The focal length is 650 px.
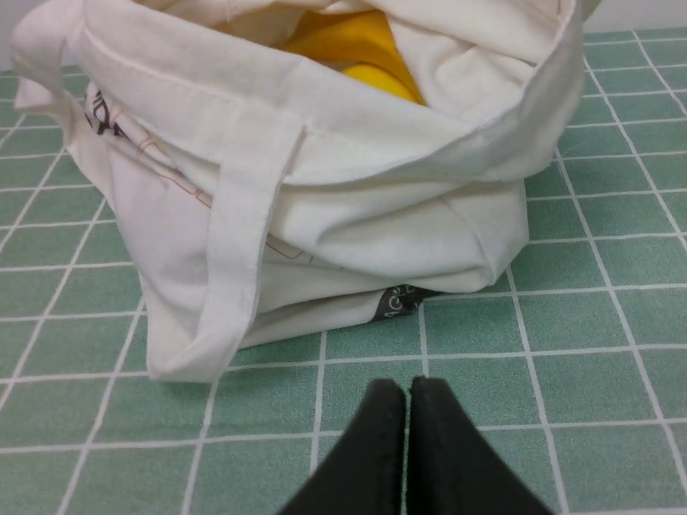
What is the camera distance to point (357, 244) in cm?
26.2

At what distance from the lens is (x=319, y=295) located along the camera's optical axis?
0.290 m

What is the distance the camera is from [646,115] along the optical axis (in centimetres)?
45.2

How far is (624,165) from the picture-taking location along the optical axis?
16.03 inches

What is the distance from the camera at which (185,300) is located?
0.291 metres

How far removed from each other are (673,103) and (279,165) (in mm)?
348

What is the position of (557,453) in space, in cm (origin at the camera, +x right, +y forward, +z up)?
(8.7, 26.0, -8.0)

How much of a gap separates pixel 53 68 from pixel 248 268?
0.157 m

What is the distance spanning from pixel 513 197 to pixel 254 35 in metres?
0.160

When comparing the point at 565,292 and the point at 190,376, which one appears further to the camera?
the point at 565,292

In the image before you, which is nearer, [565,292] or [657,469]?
[657,469]

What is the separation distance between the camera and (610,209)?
37.6 centimetres

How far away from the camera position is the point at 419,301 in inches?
12.69

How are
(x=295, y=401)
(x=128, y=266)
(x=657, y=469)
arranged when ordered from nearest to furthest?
1. (x=657, y=469)
2. (x=295, y=401)
3. (x=128, y=266)

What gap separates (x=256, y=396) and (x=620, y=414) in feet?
0.525

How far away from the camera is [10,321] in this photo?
0.354 metres

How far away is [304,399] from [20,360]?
0.473 feet

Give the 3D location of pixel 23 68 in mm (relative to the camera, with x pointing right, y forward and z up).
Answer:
(-156, 336, 92)

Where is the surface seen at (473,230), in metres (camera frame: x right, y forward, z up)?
(0.053, 0.265, 0.011)

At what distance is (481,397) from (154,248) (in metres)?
0.158

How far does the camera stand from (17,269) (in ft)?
1.269

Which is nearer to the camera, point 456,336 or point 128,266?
point 456,336

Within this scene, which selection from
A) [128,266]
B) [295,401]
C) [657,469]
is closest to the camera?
[657,469]
